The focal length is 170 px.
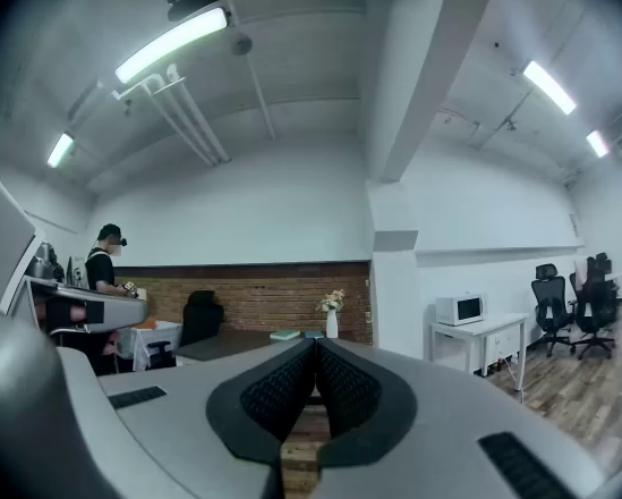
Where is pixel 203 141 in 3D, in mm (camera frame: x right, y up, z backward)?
(-1138, 1137, -1478)

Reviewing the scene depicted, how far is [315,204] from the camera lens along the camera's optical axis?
5.364ft

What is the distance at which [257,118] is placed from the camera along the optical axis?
163.8cm

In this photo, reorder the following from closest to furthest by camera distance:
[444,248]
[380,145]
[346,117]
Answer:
[380,145] < [444,248] < [346,117]

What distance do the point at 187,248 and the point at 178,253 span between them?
138 mm

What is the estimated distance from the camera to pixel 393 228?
1.303 metres

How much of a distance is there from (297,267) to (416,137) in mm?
1443

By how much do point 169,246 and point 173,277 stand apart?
0.361 m

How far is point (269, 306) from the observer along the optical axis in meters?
1.558

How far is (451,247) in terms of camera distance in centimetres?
138.8

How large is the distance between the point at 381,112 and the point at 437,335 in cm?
204.1

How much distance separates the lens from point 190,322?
4.662ft

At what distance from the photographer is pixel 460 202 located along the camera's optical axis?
150.6cm

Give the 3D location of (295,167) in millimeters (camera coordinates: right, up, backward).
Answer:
(-179, 897, -1767)

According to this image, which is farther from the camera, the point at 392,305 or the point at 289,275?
the point at 289,275

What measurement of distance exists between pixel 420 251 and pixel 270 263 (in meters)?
1.406

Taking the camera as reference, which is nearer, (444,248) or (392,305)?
(392,305)

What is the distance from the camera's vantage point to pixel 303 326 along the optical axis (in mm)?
1489

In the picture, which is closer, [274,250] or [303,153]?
[274,250]

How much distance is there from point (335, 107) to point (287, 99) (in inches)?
20.76

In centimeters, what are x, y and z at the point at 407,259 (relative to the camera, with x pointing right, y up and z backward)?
(84.7, -8.3, -137.5)

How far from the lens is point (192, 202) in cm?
178.1

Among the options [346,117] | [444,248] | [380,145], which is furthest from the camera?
[346,117]
